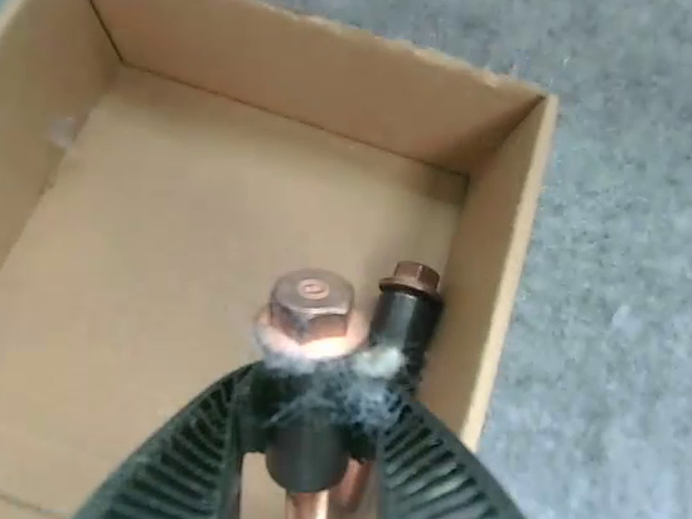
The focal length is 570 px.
[request] Where along the depth axis is the surface at (377, 15), counting from the camera? Tell me briefly.
[reply] Maybe 23 centimeters.
[request] Distance, the surface at (377, 15) to the surface at (440, 149)? Tell me briefly.
[reply] They're about 7 centimeters apart.
[request] Of the surface at (382, 117) and the surface at (322, 379), is the latter farther from the camera? Answer yes or no.
[reply] No
[request] If I'm looking through this camera, how far away is the surface at (440, 149)? Tell me briefly.
[reply] The camera is 19 centimeters from the surface at (440, 149).
[request] From the camera's point of view, is the surface at (627, 33) more than 35 centimeters away? Answer yes or no.
[reply] No
[request] The surface at (291, 473) further away than the surface at (139, 10)? Answer yes or no.
[reply] No
[request] Please determine how far apart the surface at (322, 379) and the surface at (291, 473) are. Tell me briefly.
[reply] Around 2 centimeters, point to point.
